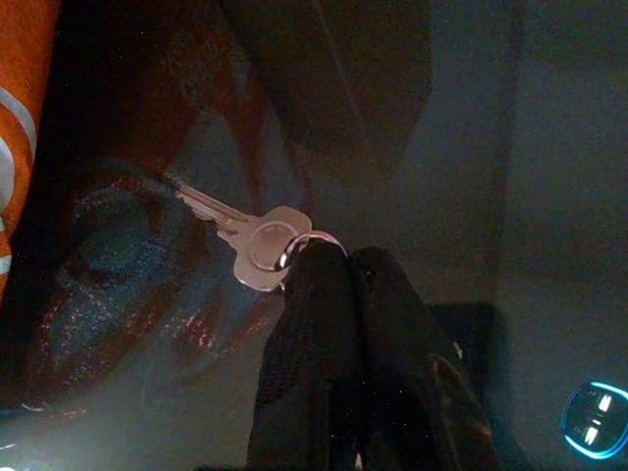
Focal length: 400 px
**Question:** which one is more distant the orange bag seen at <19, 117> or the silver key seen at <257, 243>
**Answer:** the orange bag

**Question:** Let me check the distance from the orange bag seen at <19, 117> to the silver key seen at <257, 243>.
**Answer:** 11.7 cm

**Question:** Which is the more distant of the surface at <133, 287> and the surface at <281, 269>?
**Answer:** the surface at <133, 287>

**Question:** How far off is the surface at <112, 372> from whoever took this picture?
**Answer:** 16.2 cm

